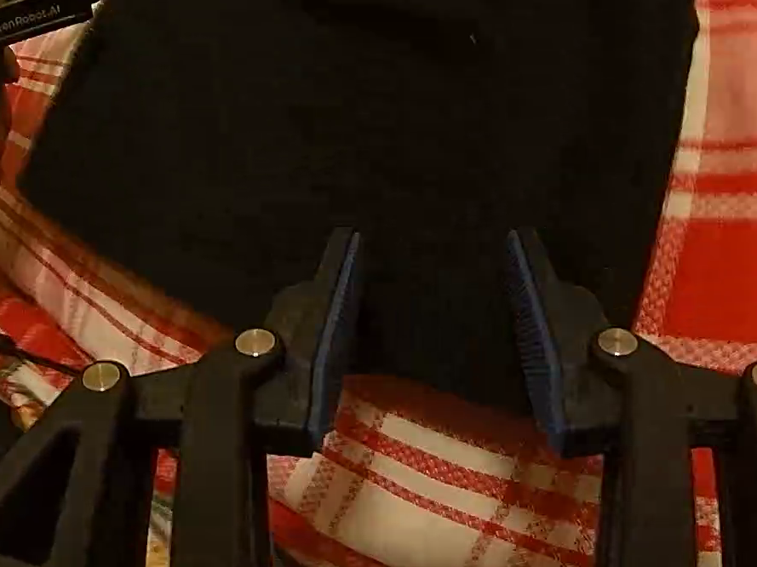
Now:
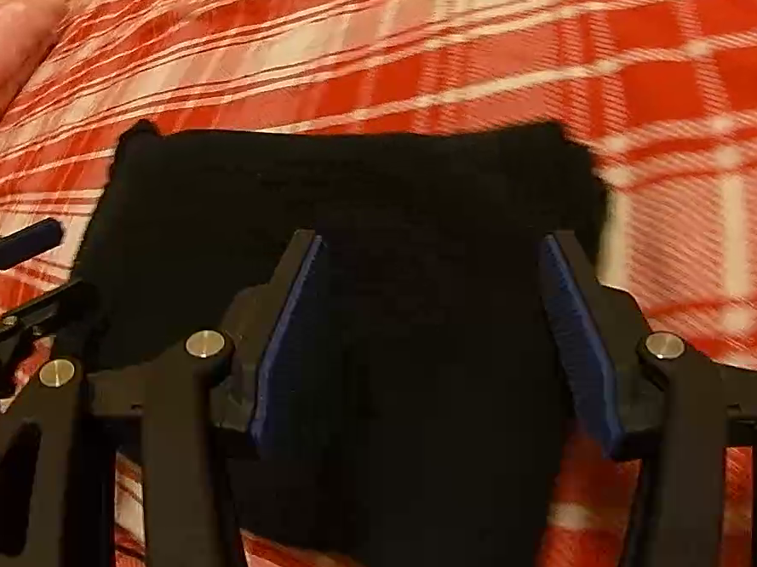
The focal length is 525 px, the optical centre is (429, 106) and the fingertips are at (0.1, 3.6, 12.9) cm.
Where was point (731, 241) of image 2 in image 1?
out of view
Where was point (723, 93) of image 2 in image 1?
out of view
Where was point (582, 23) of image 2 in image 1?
out of view
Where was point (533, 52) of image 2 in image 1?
out of view
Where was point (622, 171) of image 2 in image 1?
[705, 13]
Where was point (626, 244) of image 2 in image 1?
[707, 77]
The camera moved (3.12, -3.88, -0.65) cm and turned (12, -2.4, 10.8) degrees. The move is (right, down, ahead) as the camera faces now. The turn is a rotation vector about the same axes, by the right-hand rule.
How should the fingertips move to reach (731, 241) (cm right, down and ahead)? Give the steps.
Same point in image 1: out of view, so can't triangulate
Depth by eye ≈ 13.1 cm
Right of the camera ≈ 8.8 cm
Down from the camera ≈ 3.9 cm
Offset = (right, down, depth) - fingertips = (8.8, 3.9, 13.1) - (0.1, 3.6, 12.9) = (8.7, 0.3, 0.2) cm
Between the fingers? no
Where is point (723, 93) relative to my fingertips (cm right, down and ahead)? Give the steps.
Same point in image 1: out of view, so can't triangulate
Depth by eye ≈ 16.7 cm
Right of the camera ≈ 10.5 cm
Down from the camera ≈ -0.5 cm
Offset = (right, down, depth) - fingertips = (10.5, -0.5, 16.7) - (0.1, 3.6, 12.9) = (10.4, -4.1, 3.8) cm
Between the fingers? no
